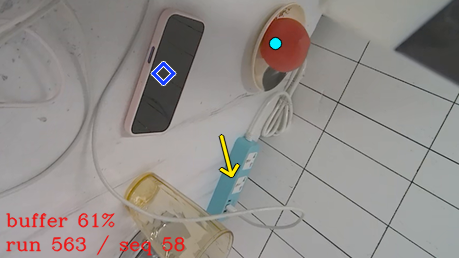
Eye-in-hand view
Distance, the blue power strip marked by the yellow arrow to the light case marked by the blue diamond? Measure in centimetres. 32.1 centimetres.
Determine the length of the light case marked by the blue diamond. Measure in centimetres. 15.1 centimetres.
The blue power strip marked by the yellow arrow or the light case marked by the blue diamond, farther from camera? The blue power strip.
